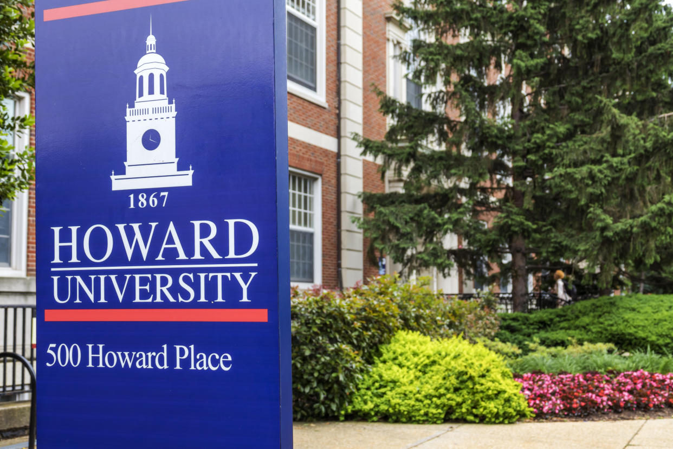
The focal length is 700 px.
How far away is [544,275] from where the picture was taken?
2089 cm

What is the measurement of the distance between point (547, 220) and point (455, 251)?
1992mm

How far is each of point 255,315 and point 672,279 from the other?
16636 millimetres

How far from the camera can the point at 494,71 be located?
16047mm

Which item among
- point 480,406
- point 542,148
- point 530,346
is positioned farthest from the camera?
point 542,148

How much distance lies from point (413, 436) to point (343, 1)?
483 inches

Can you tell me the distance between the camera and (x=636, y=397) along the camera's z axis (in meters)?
7.71

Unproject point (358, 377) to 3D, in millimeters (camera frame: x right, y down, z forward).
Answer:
(242, 1643, 7492)

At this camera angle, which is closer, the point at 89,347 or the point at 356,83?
the point at 89,347

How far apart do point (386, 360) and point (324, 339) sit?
0.92 m

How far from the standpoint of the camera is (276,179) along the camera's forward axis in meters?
3.04

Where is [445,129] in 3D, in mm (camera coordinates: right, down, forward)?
(2359, -2065, 15109)

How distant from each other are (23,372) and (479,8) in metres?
10.6

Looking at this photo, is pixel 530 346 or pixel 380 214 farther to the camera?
pixel 380 214

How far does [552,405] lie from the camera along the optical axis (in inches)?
292

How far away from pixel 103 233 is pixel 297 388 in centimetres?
450

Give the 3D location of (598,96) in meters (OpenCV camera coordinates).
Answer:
(4.56, -2.22, 12.12)

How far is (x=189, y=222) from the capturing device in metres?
3.14

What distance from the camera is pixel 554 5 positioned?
1373cm

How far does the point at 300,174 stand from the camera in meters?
15.1

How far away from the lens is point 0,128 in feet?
18.5

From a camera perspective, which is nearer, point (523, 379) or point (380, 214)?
point (523, 379)

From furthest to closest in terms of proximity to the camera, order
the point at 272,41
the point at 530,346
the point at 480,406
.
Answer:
1. the point at 530,346
2. the point at 480,406
3. the point at 272,41
